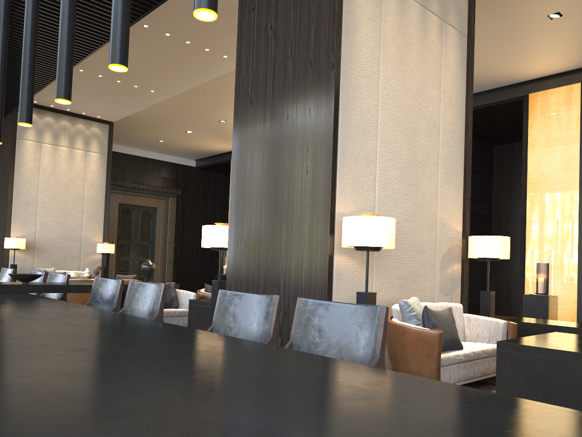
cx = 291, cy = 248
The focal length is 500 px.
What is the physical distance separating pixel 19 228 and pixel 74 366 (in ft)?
34.8

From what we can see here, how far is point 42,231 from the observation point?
1073 cm

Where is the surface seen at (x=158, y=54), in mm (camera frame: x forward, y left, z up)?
(7844, 2069, 3021)

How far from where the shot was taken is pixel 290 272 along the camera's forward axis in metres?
3.99

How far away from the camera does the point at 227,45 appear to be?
7419 millimetres

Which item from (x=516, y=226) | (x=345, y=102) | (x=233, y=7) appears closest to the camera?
(x=345, y=102)

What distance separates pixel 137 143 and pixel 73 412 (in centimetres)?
1489

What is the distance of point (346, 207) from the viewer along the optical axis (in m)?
3.88

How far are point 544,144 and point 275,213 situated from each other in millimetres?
6529

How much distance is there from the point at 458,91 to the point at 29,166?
904 cm

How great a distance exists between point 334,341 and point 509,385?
183 cm

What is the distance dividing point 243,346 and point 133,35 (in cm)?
693

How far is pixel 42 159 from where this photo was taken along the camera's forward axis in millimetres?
10735

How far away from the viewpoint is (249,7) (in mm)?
4587

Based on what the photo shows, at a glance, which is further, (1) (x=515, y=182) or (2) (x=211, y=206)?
(2) (x=211, y=206)

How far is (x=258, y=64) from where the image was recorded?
14.6 ft

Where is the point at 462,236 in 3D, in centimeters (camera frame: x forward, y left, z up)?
(512, -174, 12)

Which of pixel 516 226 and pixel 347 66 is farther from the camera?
pixel 516 226

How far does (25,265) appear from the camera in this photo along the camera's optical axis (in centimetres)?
1050

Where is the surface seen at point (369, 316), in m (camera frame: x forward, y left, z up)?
(1.86, -0.29, -0.25)

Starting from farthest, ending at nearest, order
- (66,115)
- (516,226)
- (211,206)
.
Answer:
(211,206) → (516,226) → (66,115)

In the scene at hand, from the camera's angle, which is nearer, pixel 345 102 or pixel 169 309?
pixel 345 102

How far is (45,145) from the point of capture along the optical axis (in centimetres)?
1077
